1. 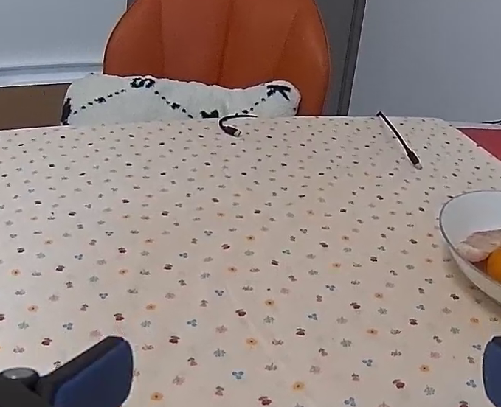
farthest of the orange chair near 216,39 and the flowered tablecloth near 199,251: The orange chair.
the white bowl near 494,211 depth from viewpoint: 51.2 centimeters.
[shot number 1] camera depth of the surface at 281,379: 33.6 centimeters.
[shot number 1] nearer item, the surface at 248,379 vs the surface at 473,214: The surface at 248,379.
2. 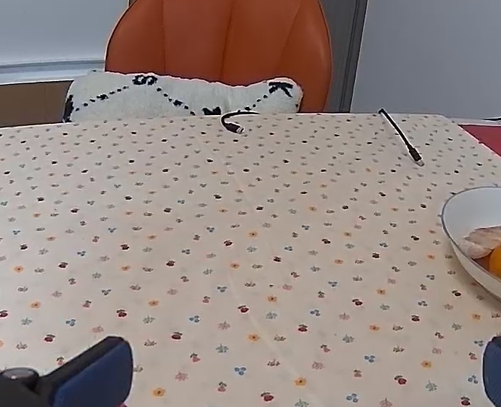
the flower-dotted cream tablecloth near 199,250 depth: 45.9 centimeters.
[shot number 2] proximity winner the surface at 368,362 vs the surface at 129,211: The surface at 368,362.
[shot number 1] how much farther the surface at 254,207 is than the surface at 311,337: 16.5 centimeters.
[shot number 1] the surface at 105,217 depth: 49.8 centimeters.
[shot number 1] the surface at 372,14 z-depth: 192.5 centimeters.
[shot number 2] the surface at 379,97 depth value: 194.3 centimeters.
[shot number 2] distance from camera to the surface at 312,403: 31.9 centimeters.
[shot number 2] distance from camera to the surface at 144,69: 111.6 centimeters.
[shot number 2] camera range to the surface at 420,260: 47.0 centimeters.
